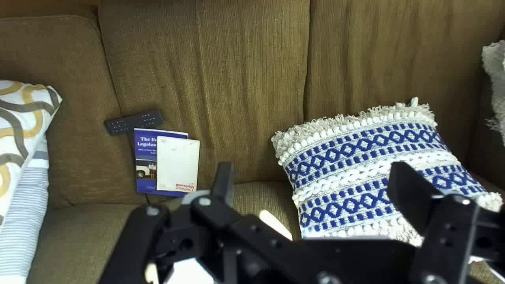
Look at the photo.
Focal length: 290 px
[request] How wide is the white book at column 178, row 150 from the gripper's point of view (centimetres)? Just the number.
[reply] 12.4
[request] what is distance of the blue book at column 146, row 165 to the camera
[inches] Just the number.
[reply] 35.4
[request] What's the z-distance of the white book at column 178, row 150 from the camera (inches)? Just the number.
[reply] 34.6
